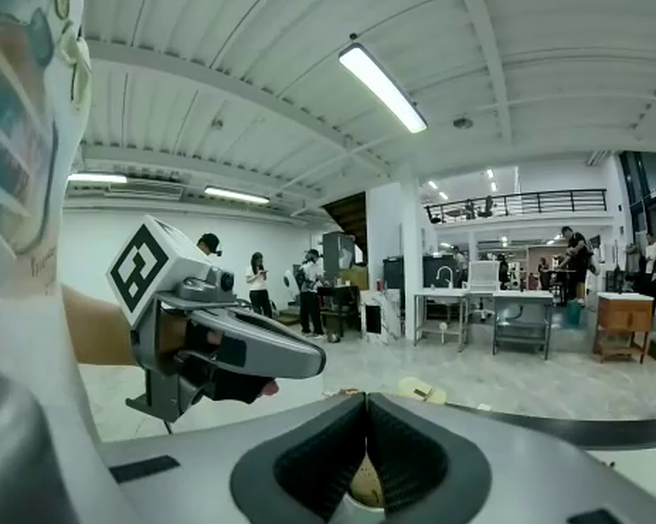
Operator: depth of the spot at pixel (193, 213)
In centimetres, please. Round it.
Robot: 468 centimetres
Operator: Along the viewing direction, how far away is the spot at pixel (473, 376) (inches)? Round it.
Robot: 67 inches
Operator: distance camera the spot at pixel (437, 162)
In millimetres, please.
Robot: 2947 millimetres
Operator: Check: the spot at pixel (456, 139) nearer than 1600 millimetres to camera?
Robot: no
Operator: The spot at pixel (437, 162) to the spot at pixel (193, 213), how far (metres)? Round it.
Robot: 5.04 metres
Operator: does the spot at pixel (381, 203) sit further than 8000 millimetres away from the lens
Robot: no
